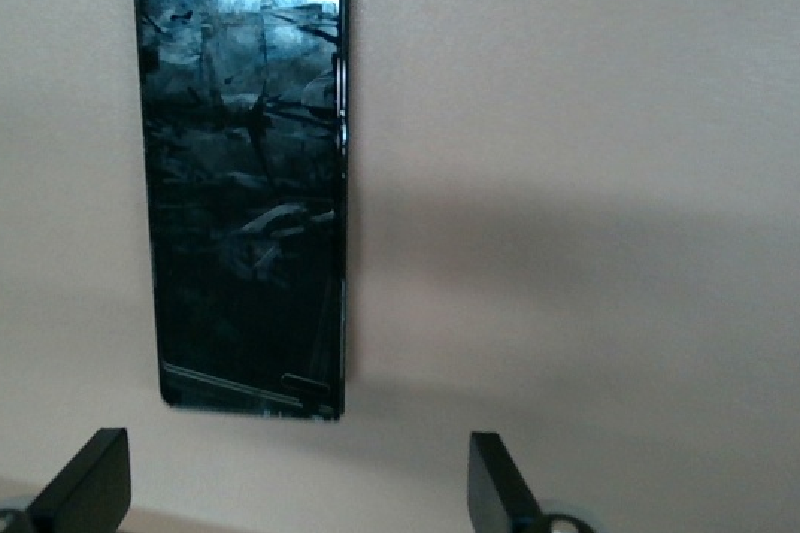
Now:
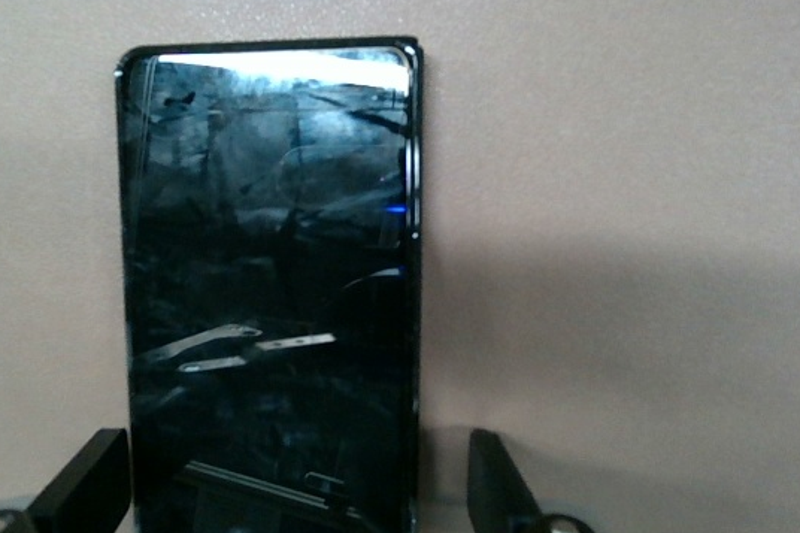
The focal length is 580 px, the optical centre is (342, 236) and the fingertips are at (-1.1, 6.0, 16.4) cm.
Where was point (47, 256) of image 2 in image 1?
[84, 131]
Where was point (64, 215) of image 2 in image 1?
[97, 101]
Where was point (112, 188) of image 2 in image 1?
[133, 81]
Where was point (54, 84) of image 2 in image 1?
[86, 3]
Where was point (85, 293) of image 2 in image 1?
[114, 158]
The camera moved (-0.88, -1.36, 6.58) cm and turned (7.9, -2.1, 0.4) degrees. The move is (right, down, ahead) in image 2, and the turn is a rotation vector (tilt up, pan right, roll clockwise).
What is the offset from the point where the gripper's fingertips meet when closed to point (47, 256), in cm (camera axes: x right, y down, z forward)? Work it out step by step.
Same point in image 1: (84, 131)
Lens distortion: small
With the camera's turn undone = (84, 131) rotated by (-7.9, 2.1, -0.4) degrees = (112, 215)
Parallax in x = 112 - 47 = 65 px
Pixels from centre = 112 - 342 = -230 px
Depth = (focal length * move right - pixels from centre * move ahead) / parallax = (580 * (-0.88) - (-230) * 6.58) / 65 = (-510.4 - (-1513.4)) / 65 = 1003 / 65 = 15.4 cm
Right of the camera = (x - centre x) * depth / focal length = (47 - 342) * 15.4 / 580 = -7.8 cm
Down from the camera = (y - centre y) * depth / focal length = (256 - 236) * 15.4 / 580 = 0.5 cm
From the fingertips = (right, down, depth) - fingertips = (-7.8, 0.5, 15.4) - (-1.1, 6.0, 16.4) = (-6.7, -5.5, -1.0) cm
Would closing now pinch that exact spot? no
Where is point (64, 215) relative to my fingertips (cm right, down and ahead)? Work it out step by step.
Same point in image 1: (97, 101)
Lens distortion: small
With the camera's turn undone = (97, 101) rotated by (-7.9, 2.1, -0.4) degrees = (126, 186)
Parallax in x = 126 - 64 = 62 px
Pixels from centre = 126 - 342 = -216 px
Depth = (focal length * move right - pixels from centre * move ahead) / parallax = (580 * (-0.88) - (-216) * 6.58) / 62 = (-510.4 - (-1421.28)) / 62 = 910.88 / 62 = 14.7 cm
Right of the camera = (x - centre x) * depth / focal length = (64 - 342) * 14.7 / 580 = -7.0 cm
Down from the camera = (y - centre y) * depth / focal length = (215 - 236) * 14.7 / 580 = -0.5 cm
From the fingertips = (right, down, depth) - fingertips = (-7.0, -0.5, 14.7) - (-1.1, 6.0, 16.4) = (-5.9, -6.5, -1.7) cm
Would closing now pinch that exact spot? no
